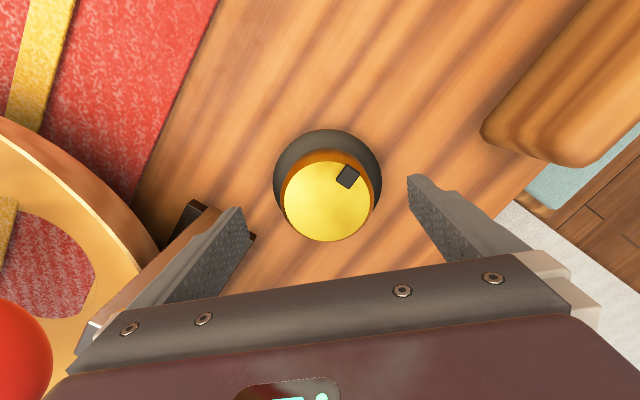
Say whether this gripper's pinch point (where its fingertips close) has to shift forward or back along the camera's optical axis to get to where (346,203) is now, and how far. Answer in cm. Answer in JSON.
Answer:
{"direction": "forward", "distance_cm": 8.3}

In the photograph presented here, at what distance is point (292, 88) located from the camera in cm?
29.6

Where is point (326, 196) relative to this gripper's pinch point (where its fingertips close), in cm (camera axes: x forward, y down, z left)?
(8.1, -0.8, -0.3)

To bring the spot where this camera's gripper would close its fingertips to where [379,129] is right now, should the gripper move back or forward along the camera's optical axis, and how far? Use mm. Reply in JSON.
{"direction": "forward", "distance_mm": 123}

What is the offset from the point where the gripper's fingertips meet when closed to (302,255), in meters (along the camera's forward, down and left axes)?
(0.185, 0.070, 0.027)

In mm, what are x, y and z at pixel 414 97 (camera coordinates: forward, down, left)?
(296, -110, -102)

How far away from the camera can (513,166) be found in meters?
0.320

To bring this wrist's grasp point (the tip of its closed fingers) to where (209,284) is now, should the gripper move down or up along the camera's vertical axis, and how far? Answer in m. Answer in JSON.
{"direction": "down", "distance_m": 0.035}

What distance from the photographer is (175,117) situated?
12.21 inches

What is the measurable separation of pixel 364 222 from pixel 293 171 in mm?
87

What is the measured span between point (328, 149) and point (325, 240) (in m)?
0.094

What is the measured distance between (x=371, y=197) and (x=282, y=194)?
3.43 inches

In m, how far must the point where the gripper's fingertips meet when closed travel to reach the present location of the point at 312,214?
0.090

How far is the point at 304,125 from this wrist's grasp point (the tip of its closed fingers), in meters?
0.154

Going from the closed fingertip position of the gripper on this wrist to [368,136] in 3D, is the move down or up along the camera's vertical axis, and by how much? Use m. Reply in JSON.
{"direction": "up", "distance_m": 0.077}

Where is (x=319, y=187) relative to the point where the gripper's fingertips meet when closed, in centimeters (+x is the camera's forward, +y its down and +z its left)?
(7.8, -1.7, 0.3)

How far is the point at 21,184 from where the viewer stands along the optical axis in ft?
1.055

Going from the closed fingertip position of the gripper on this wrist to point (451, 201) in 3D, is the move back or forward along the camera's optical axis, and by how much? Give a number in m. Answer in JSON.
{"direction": "back", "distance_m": 0.058}

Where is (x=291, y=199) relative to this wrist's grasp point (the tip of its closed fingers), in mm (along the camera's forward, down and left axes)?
(83, -5, 31)

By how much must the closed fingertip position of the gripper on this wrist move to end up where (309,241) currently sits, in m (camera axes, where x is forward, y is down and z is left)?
(0.177, 0.050, 0.017)
